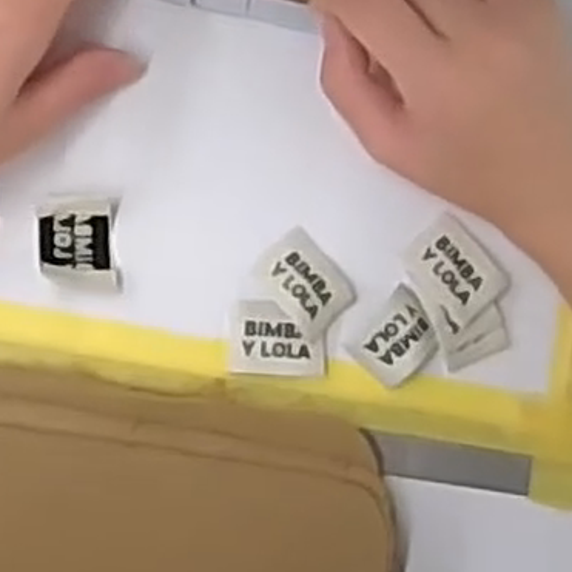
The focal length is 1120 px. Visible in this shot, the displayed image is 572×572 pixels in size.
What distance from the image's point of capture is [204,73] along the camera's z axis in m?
0.425

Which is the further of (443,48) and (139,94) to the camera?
(139,94)

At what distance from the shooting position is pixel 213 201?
42.3cm

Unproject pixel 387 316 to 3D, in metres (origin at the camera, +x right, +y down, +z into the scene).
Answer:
(0.039, 0.012, 0.425)

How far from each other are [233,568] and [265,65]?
0.187 m

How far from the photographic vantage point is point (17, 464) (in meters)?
0.389

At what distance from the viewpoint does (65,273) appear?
41.3 cm

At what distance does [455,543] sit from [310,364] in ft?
0.303

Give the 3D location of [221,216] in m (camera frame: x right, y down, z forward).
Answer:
(-0.024, -0.026, 0.423)

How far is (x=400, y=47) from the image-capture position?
0.376 meters

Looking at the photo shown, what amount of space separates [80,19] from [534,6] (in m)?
0.165

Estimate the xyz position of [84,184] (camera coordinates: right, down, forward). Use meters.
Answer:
(-0.075, -0.038, 0.419)

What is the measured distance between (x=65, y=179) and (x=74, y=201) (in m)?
0.011

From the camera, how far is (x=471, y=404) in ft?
1.426

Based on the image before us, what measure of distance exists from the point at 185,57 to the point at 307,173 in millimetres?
63

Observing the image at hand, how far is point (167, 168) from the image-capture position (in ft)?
1.386

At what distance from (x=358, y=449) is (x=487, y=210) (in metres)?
0.100

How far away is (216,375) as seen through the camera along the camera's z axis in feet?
1.371

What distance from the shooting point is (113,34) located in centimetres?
42.0

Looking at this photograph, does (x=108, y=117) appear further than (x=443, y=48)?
Yes
